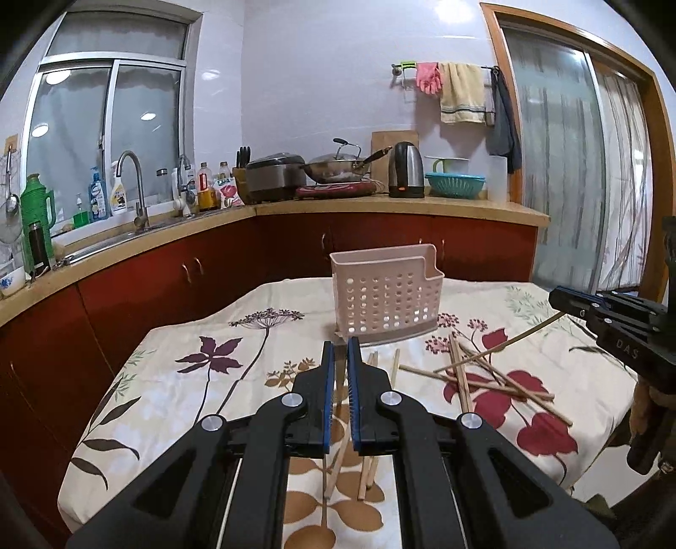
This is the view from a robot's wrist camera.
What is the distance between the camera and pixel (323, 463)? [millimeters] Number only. 226
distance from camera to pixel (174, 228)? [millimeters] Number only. 684
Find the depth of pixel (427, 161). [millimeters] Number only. 1065
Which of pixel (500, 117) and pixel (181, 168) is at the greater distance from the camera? pixel (181, 168)
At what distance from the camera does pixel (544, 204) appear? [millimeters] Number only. 1181
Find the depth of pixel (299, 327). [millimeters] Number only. 488
